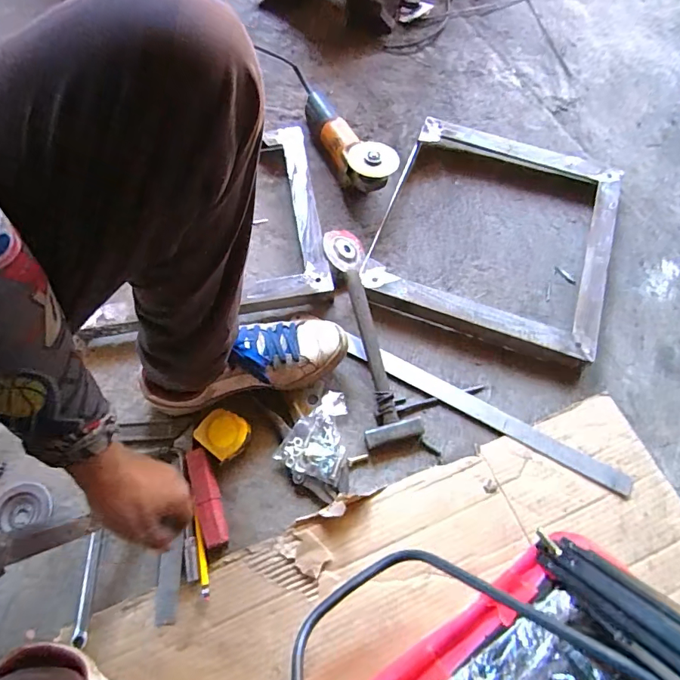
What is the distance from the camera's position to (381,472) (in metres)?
0.612

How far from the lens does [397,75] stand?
3.181ft

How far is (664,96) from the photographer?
0.971 m

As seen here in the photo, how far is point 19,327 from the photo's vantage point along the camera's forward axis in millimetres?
279

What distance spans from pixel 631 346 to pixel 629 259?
0.554 ft

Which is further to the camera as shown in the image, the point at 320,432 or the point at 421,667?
the point at 320,432

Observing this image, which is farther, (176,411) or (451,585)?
(176,411)

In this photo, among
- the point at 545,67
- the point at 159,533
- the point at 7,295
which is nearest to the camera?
the point at 7,295

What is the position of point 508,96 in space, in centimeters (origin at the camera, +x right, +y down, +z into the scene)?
(35.4, -51.1, 94.0)

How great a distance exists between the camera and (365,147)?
0.749 m

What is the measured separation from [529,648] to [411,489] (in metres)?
0.213

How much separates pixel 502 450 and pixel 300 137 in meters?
0.647

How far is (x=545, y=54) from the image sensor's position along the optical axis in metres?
1.011

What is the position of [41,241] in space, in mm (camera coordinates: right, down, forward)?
(-222, -73, 332)

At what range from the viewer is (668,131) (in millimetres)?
929

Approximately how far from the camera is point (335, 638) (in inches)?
20.72

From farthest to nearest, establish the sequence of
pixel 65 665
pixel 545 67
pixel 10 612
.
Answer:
pixel 545 67
pixel 10 612
pixel 65 665

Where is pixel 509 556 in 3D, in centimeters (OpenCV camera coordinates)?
(21.6, 27.6, 57.0)

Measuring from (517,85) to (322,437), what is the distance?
86.3cm

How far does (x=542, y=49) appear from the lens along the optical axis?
40.23 inches

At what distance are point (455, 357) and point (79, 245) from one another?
0.522 m

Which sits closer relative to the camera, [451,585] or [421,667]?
[421,667]

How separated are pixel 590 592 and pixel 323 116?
2.713 feet
